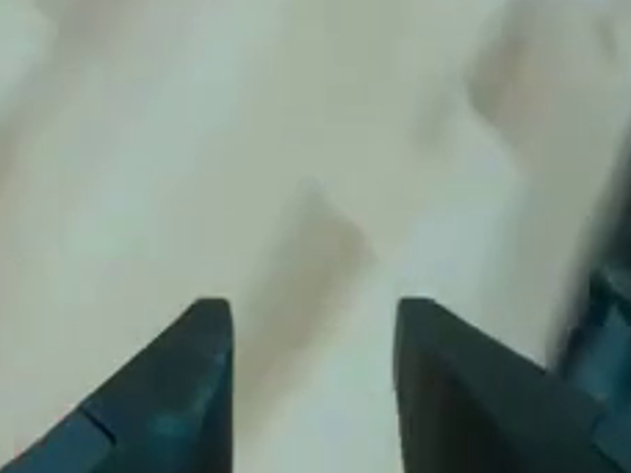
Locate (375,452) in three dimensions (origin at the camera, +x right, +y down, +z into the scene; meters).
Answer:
(0.019, 0.070, 0.300)

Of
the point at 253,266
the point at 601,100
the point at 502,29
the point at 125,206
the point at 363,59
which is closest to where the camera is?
the point at 125,206

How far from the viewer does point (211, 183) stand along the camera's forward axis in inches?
10.12

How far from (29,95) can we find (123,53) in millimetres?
30

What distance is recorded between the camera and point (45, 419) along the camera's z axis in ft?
0.739

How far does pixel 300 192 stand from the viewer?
0.916ft

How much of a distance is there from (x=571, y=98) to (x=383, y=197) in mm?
114

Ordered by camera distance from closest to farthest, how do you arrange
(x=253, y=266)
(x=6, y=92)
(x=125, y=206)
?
(x=6, y=92) → (x=125, y=206) → (x=253, y=266)

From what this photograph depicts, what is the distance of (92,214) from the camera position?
233mm

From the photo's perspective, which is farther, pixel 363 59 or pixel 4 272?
pixel 363 59

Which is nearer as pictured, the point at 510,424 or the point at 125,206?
the point at 510,424

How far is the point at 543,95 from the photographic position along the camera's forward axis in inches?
14.15

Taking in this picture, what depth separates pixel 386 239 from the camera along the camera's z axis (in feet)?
0.993

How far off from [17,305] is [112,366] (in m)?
0.032

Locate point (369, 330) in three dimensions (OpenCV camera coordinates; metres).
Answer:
(0.017, 0.030, 0.298)

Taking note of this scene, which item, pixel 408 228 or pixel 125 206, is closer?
pixel 125 206

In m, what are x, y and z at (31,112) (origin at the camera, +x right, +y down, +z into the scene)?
(-0.072, -0.032, 0.222)

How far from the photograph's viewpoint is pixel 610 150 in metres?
0.389

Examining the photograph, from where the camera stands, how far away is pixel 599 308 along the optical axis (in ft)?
1.205

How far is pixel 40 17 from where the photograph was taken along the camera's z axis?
0.729ft

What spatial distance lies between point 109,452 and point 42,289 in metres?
0.166

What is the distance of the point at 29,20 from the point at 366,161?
0.398ft

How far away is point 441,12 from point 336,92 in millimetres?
60
